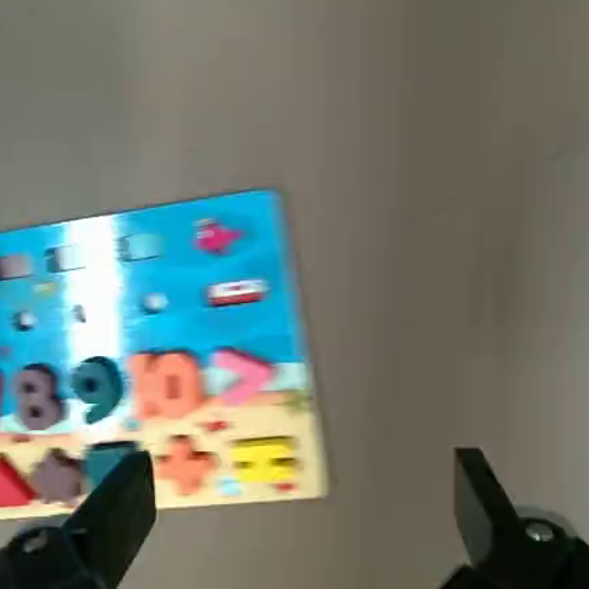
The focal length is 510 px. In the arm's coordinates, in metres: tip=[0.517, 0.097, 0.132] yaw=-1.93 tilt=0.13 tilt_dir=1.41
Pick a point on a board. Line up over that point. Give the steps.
Board: pixel (217, 286)
Where the gripper would land: (351, 340)
Offset right in the image ~ -0.072 m
Offset up in the image ~ 0.031 m
Image right, in the arm's axes = (cos(yaw), sin(yaw)) = (cos(-1.93), sin(-1.93)) = (-0.352, -0.936)
Image up, in the arm's axes = (-sin(yaw), cos(yaw)) = (0.936, -0.352)
Move = offset right * image right + offset up * image up = -0.072 * (-0.352, -0.936) + 0.031 * (0.936, -0.352) = (0.054, 0.056) m
New position = tip + move = (0.517, 0.097) + (0.054, 0.056) = (0.571, 0.153) m
Distance to move = sqrt(0.054**2 + 0.056**2) = 0.078 m
Lined up to begin with (within 0.02 m)? 0.078 >= 0.02, so no
